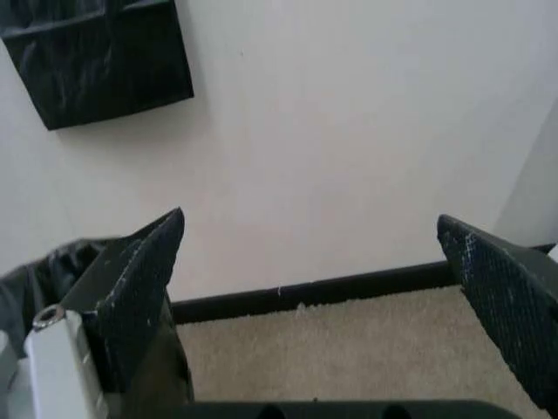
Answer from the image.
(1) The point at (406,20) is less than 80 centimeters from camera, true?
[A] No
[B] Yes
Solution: [B]
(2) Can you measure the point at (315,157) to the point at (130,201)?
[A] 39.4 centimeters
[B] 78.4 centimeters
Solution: [A]
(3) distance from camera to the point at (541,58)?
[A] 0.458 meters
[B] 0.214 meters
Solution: [A]
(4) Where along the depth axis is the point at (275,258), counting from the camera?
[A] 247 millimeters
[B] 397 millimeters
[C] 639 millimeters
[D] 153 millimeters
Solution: [C]
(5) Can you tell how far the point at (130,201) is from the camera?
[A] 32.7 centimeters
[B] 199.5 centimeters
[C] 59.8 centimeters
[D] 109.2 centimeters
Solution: [C]
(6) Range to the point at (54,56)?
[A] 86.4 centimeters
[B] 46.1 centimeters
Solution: [B]
